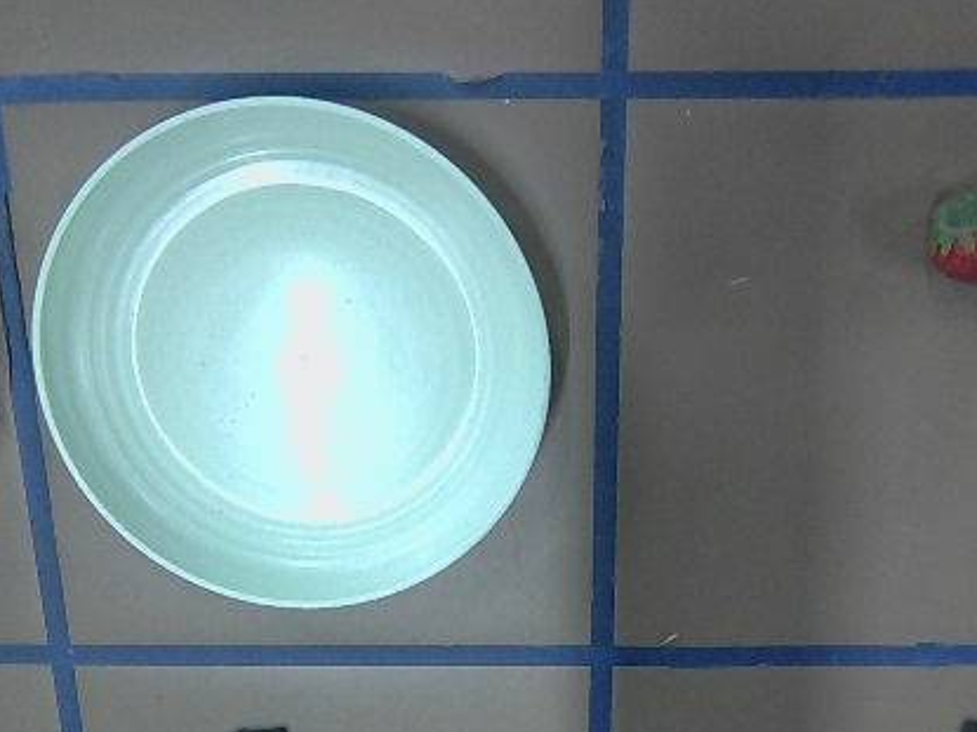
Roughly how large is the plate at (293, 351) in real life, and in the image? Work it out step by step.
True size ≈ 19.5 cm
Edges: (36, 353), (547, 353)
Size in pixels = 547 - 36 = 511 px
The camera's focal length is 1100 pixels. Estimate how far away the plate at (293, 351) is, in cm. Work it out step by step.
Depth = focal length × true size / size in pixels = 1100 × 19.5 / 511 = 42.0 cm
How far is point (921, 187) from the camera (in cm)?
42.2
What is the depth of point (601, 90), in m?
0.412
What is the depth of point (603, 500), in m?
0.462
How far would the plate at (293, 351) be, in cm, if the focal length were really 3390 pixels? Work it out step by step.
Depth = focal length × true size / size in pixels = 3390 × 19.5 / 511 = 129.4 cm
